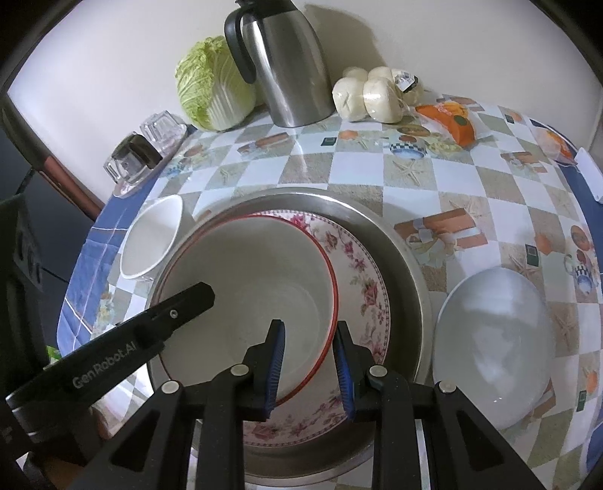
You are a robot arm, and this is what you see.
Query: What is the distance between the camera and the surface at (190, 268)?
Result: 0.144 m
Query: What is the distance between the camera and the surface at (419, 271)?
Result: 0.136 m
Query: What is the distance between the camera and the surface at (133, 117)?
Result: 0.474 m
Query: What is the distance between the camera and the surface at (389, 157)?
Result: 0.265 m
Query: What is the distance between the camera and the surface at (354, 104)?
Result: 0.283 m
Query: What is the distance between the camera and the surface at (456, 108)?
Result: 0.231 m
